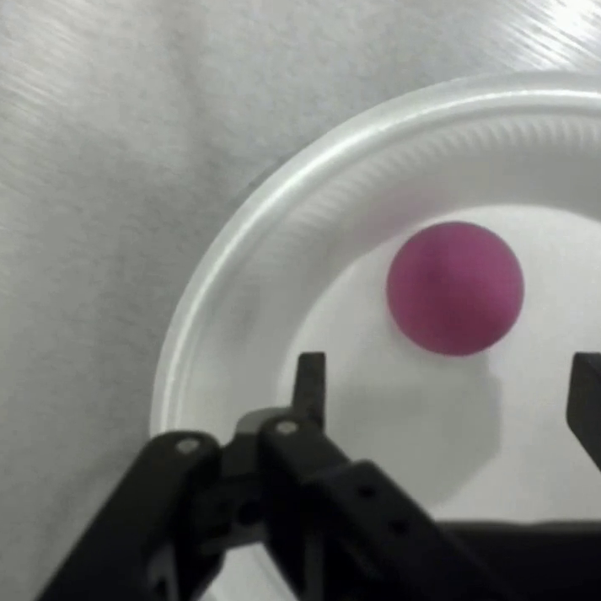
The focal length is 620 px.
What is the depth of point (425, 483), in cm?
22.3
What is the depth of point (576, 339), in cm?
21.0
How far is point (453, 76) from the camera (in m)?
0.19
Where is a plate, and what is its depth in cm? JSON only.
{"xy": [547, 95], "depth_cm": 16.9}
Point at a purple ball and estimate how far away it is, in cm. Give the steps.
Pixel: (456, 288)
Endpoints: (386, 288), (523, 288)
Span in pixels = 523 - 386 = 137 px
Physical span ≈ 4.4 cm
Depth = focal length · physical span / span in pixels = 620 · 4.4 / 137 = 19.9 cm
